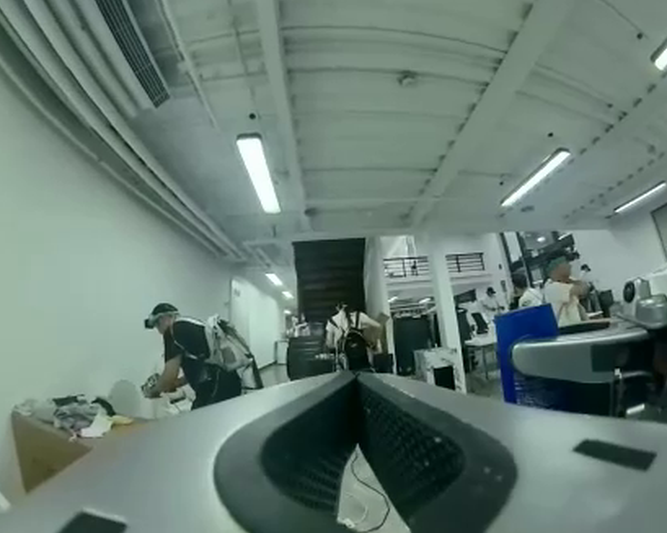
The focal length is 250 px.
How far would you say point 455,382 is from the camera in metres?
2.92

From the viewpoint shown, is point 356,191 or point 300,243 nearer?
point 356,191

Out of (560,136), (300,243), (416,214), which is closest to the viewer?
(560,136)

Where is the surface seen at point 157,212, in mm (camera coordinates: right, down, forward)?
(-2115, -617, 2605)

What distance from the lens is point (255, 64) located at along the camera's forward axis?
4.662 feet

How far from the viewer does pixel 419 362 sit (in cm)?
327.1

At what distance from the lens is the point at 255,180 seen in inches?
86.46

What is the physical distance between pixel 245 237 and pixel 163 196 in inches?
72.66

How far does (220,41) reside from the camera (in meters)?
1.21

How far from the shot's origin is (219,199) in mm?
3130

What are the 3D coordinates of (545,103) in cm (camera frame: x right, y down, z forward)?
(202.5, -157.1, 159.6)

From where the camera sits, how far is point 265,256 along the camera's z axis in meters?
4.70

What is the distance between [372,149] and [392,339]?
9.356 feet

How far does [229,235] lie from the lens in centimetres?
403.3

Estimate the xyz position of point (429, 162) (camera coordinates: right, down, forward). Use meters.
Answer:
(1.125, -1.234, 2.622)

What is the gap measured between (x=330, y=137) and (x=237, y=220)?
2215 mm

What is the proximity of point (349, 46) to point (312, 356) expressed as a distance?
145.08 inches

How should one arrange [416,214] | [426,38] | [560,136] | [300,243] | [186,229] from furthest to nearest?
[300,243], [416,214], [186,229], [560,136], [426,38]

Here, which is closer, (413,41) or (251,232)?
(413,41)

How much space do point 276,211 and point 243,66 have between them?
1.61 meters

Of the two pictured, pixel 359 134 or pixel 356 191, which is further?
pixel 356 191

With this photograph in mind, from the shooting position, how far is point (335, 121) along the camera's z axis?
2.03 meters

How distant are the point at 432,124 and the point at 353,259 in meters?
3.19
